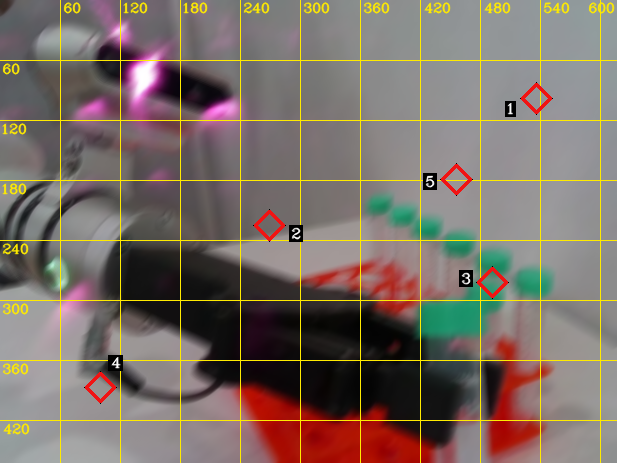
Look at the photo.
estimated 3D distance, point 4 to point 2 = 741 millimetres.
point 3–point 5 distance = 307 millimetres.
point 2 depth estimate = 1189 millimetres.
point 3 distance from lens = 342 millimetres.
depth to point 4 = 466 millimetres.
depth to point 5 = 632 millimetres.
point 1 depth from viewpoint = 512 millimetres.
